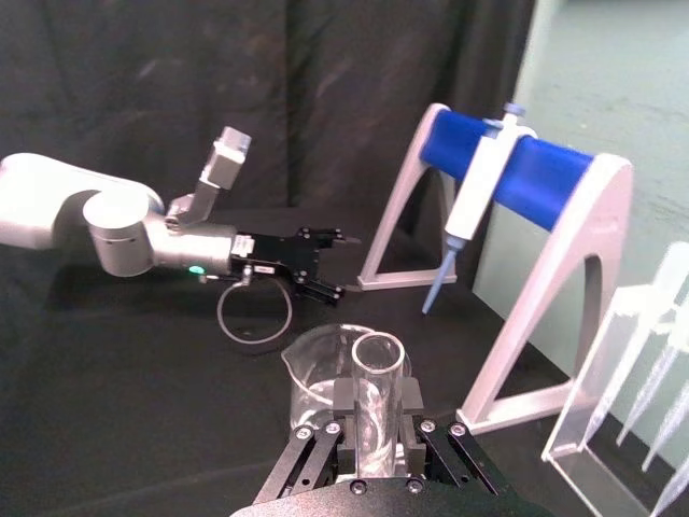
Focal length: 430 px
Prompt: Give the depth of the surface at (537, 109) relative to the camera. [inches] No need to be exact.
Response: 34

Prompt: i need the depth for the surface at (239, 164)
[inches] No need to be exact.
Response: 15

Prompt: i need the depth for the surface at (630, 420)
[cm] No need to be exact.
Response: 35

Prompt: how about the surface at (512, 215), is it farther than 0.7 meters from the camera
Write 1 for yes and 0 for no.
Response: 1

